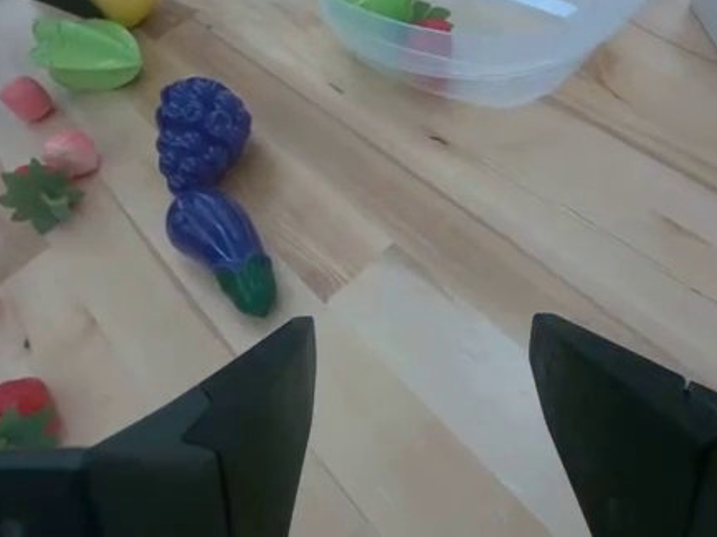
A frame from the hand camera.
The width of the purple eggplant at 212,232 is 2.7 centimetres.
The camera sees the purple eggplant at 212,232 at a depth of 24.5 centimetres.
